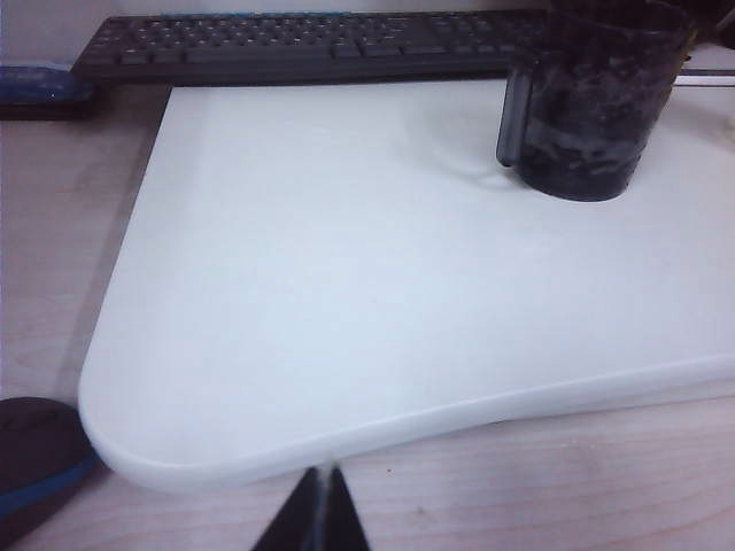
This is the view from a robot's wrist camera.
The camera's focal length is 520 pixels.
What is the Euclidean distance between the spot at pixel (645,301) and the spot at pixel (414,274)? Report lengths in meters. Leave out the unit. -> 0.110
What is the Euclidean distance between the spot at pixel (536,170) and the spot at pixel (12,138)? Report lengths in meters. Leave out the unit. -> 0.422
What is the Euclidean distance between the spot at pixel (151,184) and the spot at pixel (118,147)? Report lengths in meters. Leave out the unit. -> 0.167
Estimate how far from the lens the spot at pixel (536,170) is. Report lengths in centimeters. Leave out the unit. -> 31.6
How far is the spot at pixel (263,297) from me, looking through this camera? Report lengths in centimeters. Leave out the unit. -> 23.7
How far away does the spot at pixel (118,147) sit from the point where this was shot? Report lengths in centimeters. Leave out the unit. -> 43.5
